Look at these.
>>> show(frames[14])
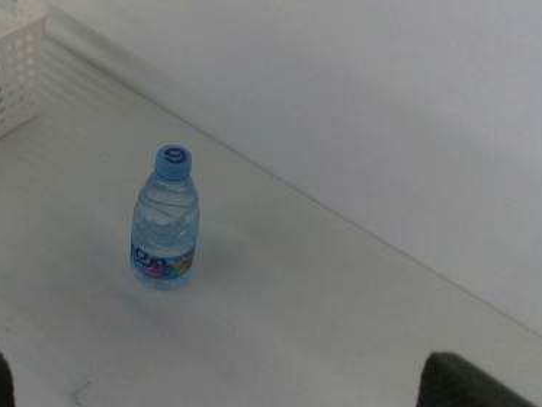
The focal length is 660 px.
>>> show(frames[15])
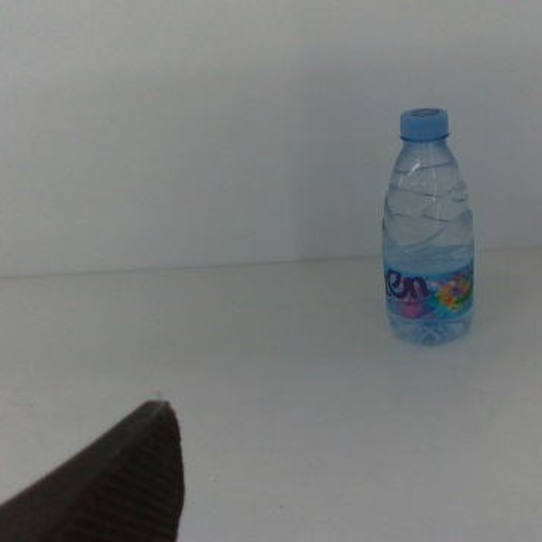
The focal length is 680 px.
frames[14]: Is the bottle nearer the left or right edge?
Left
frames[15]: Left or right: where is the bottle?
Right
